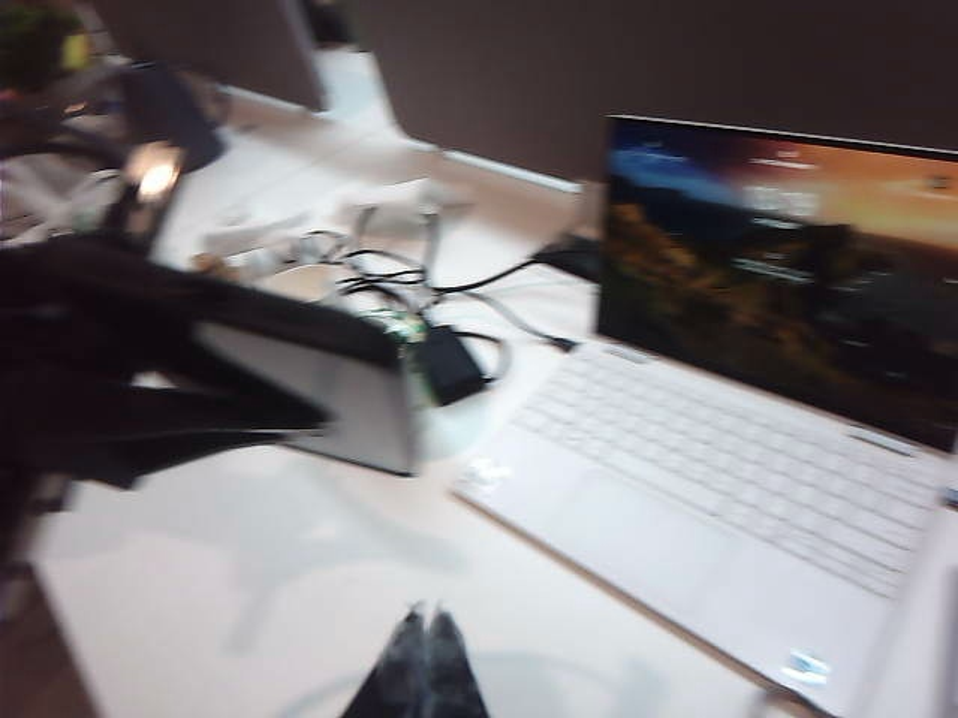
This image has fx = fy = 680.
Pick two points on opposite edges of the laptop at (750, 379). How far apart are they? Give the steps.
True size ≈ 33.5 cm
Opposite edges: (653, 608), (852, 142)
Size in pixels = √((852 - 653)² + (608 - 142)²) = 507 px
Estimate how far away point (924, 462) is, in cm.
46.9
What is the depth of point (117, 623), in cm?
50.8
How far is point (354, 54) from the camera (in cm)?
157.2
